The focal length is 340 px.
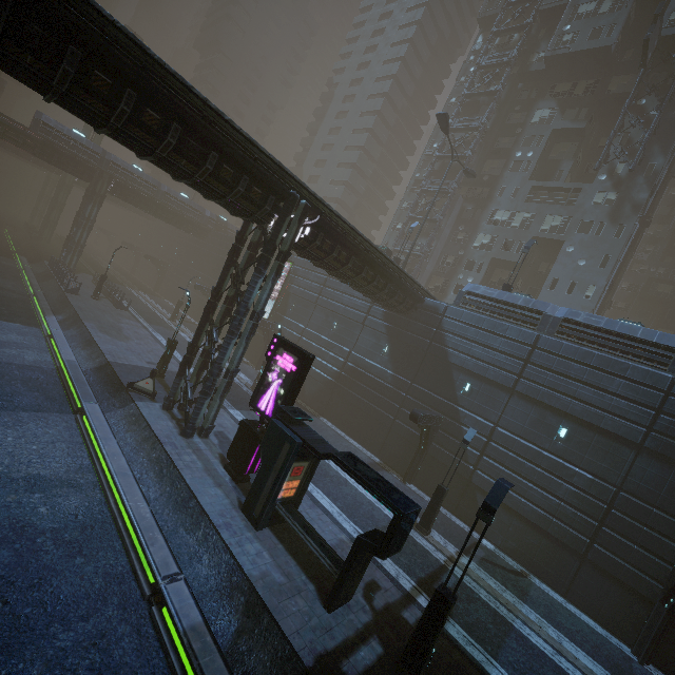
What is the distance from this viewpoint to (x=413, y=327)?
970 inches

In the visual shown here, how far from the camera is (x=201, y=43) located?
2584 inches

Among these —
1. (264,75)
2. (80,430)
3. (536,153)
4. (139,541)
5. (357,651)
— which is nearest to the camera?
(357,651)

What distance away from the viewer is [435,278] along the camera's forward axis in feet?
133

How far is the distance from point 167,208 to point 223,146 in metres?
36.6

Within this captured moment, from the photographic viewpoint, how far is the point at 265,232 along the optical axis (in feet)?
50.1

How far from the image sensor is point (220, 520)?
11.3 m

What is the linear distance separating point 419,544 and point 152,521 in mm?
11270

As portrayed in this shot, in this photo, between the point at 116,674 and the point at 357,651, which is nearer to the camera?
the point at 116,674

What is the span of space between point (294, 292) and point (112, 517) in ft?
81.7

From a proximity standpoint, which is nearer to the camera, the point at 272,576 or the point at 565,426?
the point at 272,576

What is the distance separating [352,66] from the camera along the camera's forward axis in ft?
196

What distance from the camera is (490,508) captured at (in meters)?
8.58

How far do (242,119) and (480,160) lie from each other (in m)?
52.8

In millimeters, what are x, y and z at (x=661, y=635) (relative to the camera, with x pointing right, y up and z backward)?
(13521, -12421, -14070)

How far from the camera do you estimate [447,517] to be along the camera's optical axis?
1959 cm

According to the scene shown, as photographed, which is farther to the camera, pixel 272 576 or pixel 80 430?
pixel 80 430

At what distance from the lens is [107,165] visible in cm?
3659

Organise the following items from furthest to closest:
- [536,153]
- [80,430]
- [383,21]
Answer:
[383,21] → [536,153] → [80,430]

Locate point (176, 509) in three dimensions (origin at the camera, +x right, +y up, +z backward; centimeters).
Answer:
(-561, -601, -1177)

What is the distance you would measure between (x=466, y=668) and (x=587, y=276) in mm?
32500

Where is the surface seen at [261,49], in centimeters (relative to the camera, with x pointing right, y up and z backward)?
(-1518, 5726, -6700)

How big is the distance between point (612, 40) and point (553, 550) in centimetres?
4416
